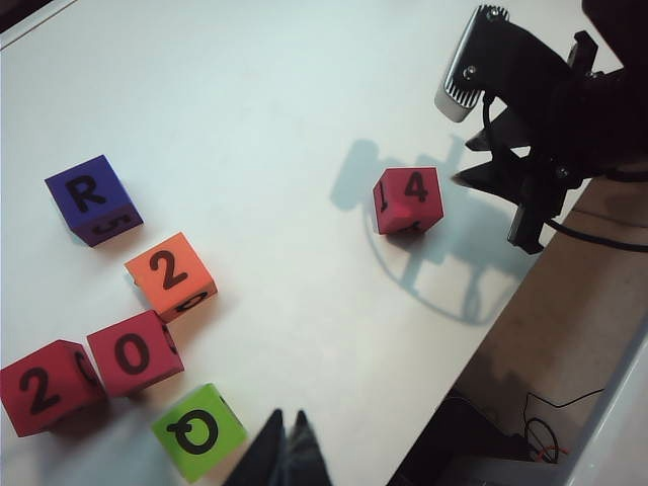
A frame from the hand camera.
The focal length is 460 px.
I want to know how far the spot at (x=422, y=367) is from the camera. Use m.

The camera is separated from the spot at (x=422, y=367) by 0.437 m.

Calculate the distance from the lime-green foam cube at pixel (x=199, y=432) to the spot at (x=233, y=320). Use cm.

The actual distance between the lime-green foam cube at pixel (x=199, y=432) and the spot at (x=233, y=320) is close to 10.4 cm.

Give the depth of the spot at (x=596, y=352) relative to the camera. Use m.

Measured from the camera, the spot at (x=596, y=352) is 1.298 m away.

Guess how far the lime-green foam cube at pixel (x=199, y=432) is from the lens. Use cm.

The distance from the camera to the lime-green foam cube at pixel (x=199, y=432) is 34.3 cm.

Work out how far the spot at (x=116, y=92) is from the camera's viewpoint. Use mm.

The camera sees the spot at (x=116, y=92) at a depth of 464 mm.

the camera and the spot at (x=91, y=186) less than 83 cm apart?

Yes.

